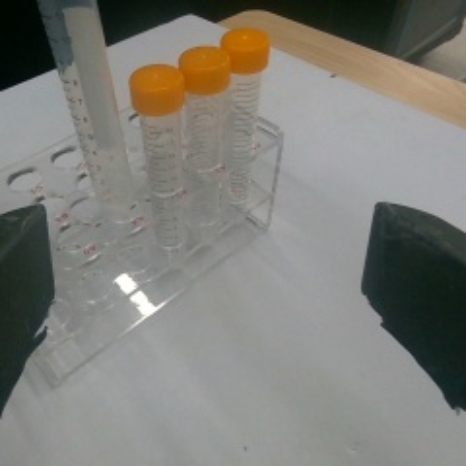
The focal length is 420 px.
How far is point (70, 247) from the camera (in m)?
0.175
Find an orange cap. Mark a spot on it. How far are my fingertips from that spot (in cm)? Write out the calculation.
Where the fingertips would meet: pixel (211, 257), depth ≈ 11.2 cm
Orange cap: pixel (245, 43), depth ≈ 17.2 cm
Ahead = object depth - fingertip depth = 17.2 - 11.2 = 6.0 cm
Right of the fingertips ≈ 1.9 cm
Down from the fingertips ≈ -8.4 cm
Total distance = sqrt(ahead^2 + right^2 + down^2) = sqrt(6.0^2 + 1.9^2 + (-8.4)^2) = 10.5 cm
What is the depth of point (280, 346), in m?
0.212
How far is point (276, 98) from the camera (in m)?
0.360
